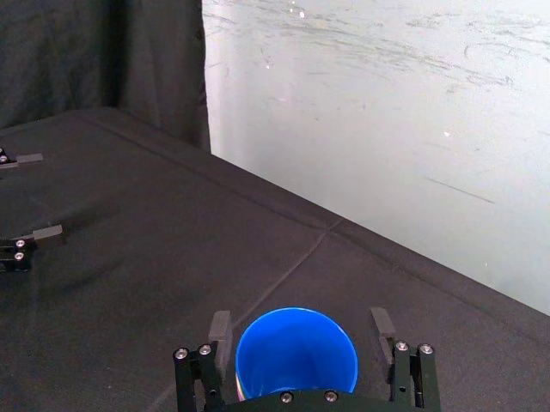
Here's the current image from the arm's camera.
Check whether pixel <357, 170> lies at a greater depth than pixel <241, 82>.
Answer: no
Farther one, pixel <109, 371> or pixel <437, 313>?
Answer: pixel <437, 313>
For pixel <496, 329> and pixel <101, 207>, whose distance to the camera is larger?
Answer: pixel <101, 207>
